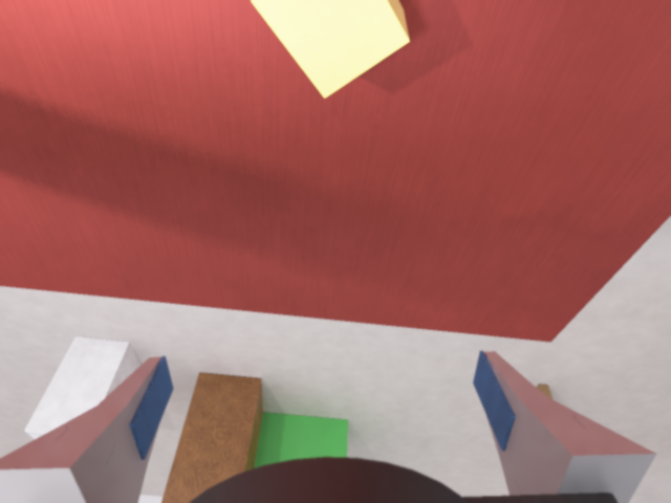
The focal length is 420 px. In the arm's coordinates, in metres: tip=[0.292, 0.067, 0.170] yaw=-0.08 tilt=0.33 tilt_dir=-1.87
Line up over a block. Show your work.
Block: pixel (336, 35)
Where the gripper would land: (342, 107)
Error right in the picture ~ -0.003 m
Error up in the picture ~ 0.053 m
Picture right, in the arm's axes = (cos(yaw), sin(yaw)) = (cos(-0.08), sin(-0.08)) = (0.997, -0.080)
Picture up, in the arm's axes = (-sin(yaw), cos(yaw)) = (0.080, 0.997)
Move = error right * picture right + error up * picture up = -0.003 * (0.997, -0.080) + 0.053 * (0.080, 0.997) = (0.001, 0.053) m
Target = tip + move = (0.292, 0.067) + (0.001, 0.053) = (0.293, 0.120) m
Length of the move = sqrt(0.001**2 + 0.053**2) = 0.053 m
Lined up already (within 0.02 m)? 0.053 >= 0.02, so no
